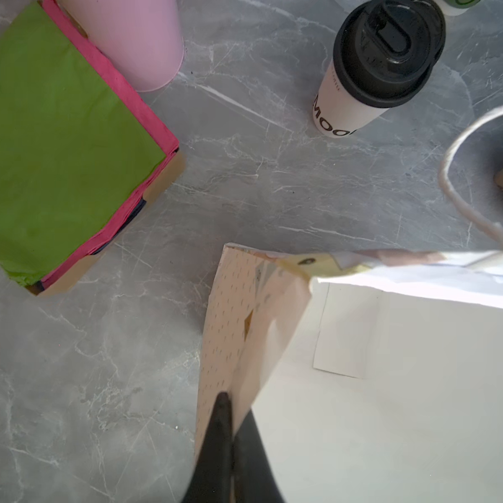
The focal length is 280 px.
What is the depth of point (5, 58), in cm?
29.0
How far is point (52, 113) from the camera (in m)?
0.297
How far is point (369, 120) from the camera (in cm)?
29.8
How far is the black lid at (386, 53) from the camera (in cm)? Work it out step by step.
True span ≈ 9.0 cm
Edge pixels: (333, 53), (440, 53)
Span in the image = 440 - 333 = 107 px
Depth = focal length * true span / span in the image = 280 * 9.0 / 107 = 23.6 cm
